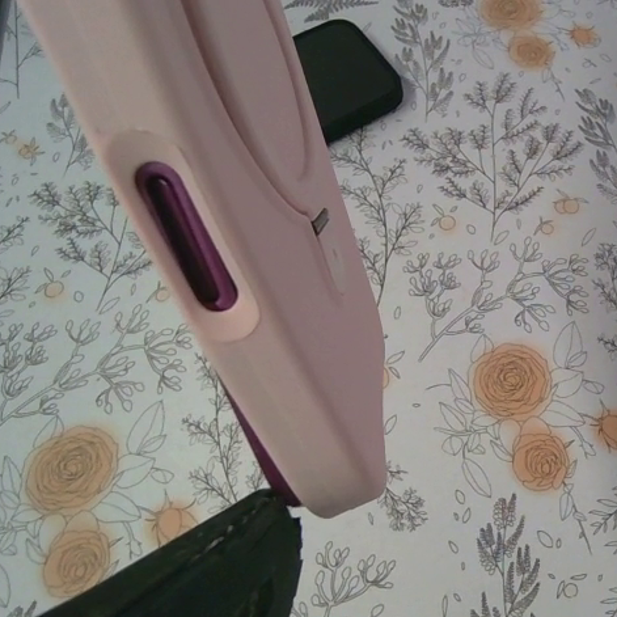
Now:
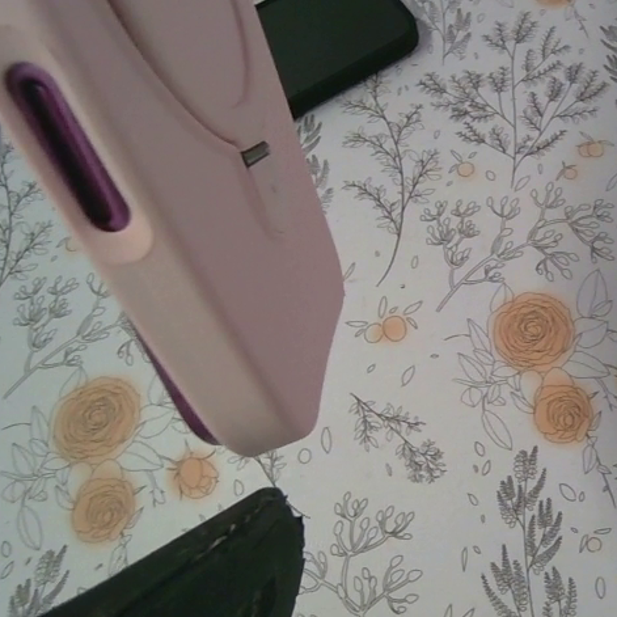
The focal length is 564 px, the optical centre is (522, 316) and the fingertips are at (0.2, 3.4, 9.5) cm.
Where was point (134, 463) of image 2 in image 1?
[110, 514]
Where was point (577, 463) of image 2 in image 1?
[554, 510]
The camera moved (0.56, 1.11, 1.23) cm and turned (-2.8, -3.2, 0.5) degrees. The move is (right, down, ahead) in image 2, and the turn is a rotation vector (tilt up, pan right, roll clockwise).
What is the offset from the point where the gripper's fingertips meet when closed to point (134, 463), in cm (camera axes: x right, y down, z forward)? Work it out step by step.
Match in image 1: (110, 514)
Lens distortion: small
Corrected for the turn = (110, 514) rotated by (2.8, 3.2, -0.5) degrees = (164, 480)
Disparity in x = 164 − 134 = 30 px
Pixels from centre = 164 − 522 = -358 px
Depth = (focal length × move right − pixels from centre × move ahead) / disparity = (564 × 0.56 − (-358) × 1.23) / 30 = (315.84 − (-440.34)) / 30 = 756.18 / 30 = 25.2 cm
Right of the camera ≈ -17.6 cm
Down from the camera ≈ 6.6 cm
Offset = (right, down, depth) − fingertips = (-17.6, 6.6, 25.2) − (0.2, 3.4, 9.5) = (-17.8, 3.2, 15.7) cm
Between the fingers? no
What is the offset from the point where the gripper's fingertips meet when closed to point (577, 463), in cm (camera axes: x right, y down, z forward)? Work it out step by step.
Match in image 1: (554, 510)
Lens distortion: small
Corrected for the turn = (554, 510) rotated by (2.8, 3.2, -0.5) degrees = (587, 480)
Disparity in y = 480 − 463 = 17 px
Pixels from centre = 480 − 316 = 164 px
Depth = (focal length × move down − pixels from centre × move ahead) / disparity = (564 × 1.11 − 164 × 1.23) / 17 = (626.04 − 201.72) / 17 = 424.32 / 17 = 25.0 cm
Right of the camera = (x − centre x) × depth / focal length = (577 − 522) × 25.0 / 564 = 2.4 cm
Down from the camera = (y − centre y) × depth / focal length = (463 − 316) × 25.0 / 564 = 6.5 cm
Offset = (right, down, depth) − fingertips = (2.4, 6.5, 25.0) − (0.2, 3.4, 9.5) = (2.2, 3.1, 15.5) cm
Between the fingers? no
